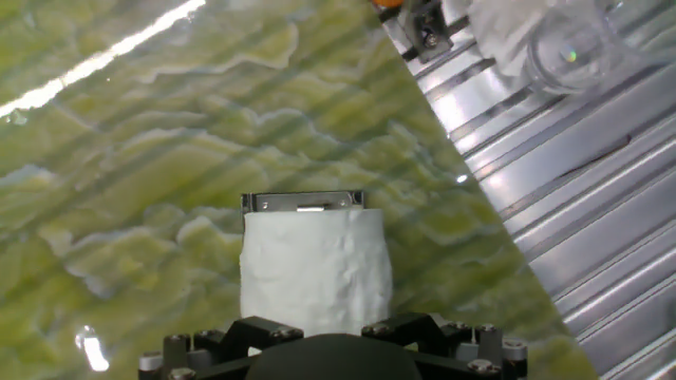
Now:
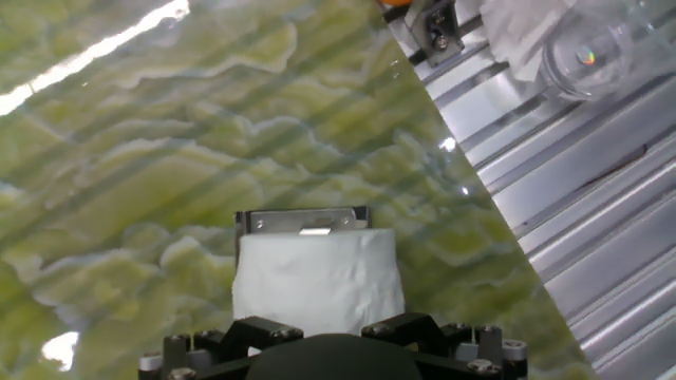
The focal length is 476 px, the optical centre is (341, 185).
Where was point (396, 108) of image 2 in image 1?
[390, 99]
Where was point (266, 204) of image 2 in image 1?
[271, 187]
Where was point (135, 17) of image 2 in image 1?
[152, 18]
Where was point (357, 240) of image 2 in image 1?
[346, 214]
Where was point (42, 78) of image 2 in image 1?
[71, 74]
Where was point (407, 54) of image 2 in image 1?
[400, 51]
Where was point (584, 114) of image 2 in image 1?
[569, 106]
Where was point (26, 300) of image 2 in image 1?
[59, 271]
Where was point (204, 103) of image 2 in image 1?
[214, 97]
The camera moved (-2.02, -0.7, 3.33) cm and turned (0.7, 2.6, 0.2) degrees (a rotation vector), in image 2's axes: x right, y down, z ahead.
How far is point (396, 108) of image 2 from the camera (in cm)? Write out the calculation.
Same point in image 1: (390, 99)
Lens distortion: small
Corrected for the turn = (390, 99) rotated by (-0.7, -2.6, -0.2) degrees = (368, 105)
Shift in x = 368 − 396 = -28 px
Pixels from centre = 368 − 341 = 27 px
Depth = (focal length × move right − pixels from centre × move ahead) ÷ shift = (476 × (-2.02) − 27 × 3.33) ÷ (-28) = (-961.52 − 89.91) ÷ (-28) = -1051.43 ÷ (-28) = 37.6 cm
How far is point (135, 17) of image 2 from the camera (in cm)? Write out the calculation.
Same point in image 1: (152, 18)
Lens distortion: small
Corrected for the turn = (152, 18) rotated by (-0.7, -2.6, -0.2) degrees = (127, 22)
Shift in x = 127 − 135 = -8 px, too small to triangulate
Estimated depth ≈ 36.4 cm
